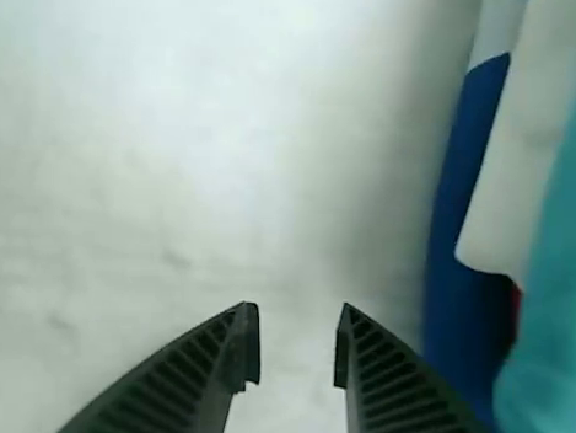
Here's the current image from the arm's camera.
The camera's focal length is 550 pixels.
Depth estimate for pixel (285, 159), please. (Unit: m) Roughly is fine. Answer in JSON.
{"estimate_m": 0.14}
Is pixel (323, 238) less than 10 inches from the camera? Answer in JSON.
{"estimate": true}
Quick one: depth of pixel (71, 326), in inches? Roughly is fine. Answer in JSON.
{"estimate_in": 6}
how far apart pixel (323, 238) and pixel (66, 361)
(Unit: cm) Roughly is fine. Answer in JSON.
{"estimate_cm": 7}
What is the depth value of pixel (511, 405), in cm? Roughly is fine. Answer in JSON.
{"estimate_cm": 8}
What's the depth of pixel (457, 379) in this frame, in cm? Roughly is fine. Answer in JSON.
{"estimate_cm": 12}
